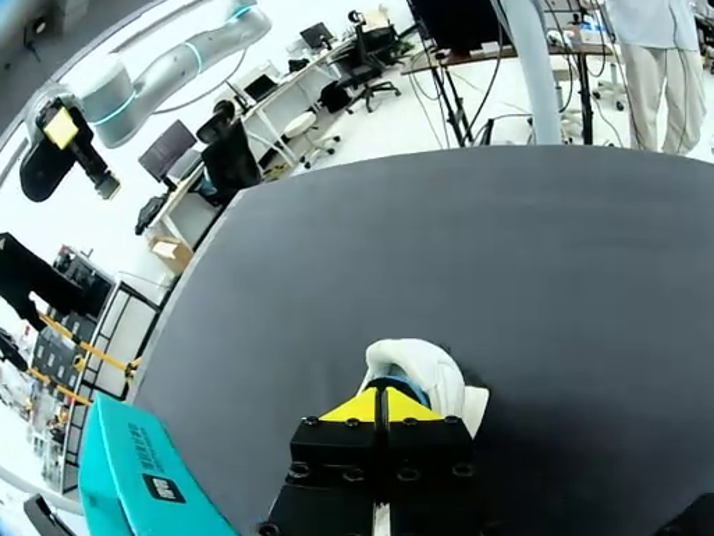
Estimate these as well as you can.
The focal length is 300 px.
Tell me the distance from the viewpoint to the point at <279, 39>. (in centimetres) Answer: 304.6
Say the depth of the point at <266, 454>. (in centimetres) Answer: 30.7
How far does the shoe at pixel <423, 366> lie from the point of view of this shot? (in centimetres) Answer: 16.3
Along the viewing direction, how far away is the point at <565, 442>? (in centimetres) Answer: 16.7
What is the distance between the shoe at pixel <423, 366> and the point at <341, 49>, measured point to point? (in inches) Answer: 168.8
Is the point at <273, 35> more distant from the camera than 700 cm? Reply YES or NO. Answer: NO
